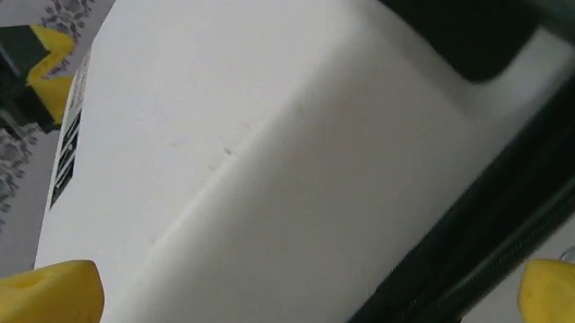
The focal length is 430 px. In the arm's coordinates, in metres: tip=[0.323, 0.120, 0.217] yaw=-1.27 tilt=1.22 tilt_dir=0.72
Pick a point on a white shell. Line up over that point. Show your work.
White shell: at (233, 127)
Where the gripper would land: (311, 281)
Offset right in the picture: about -0.027 m
Offset up in the picture: about 0.050 m
Picture right, in the arm's axes = (cos(yaw), sin(yaw)) = (cos(-1.27), sin(-1.27)) = (0.296, -0.955)
Picture up, in the arm's axes = (-sin(yaw), cos(yaw)) = (0.955, 0.296)
Move = offset right * picture right + offset up * picture up = -0.027 * (0.296, -0.955) + 0.050 * (0.955, 0.296) = (0.040, 0.041) m
New position = tip + move = (0.323, 0.120) + (0.040, 0.041) = (0.363, 0.161) m
Distance to move = sqrt(0.040^2 + 0.041^2) = 0.057 m
Lined up already (within 0.02 m)? 0.057 >= 0.02, so no
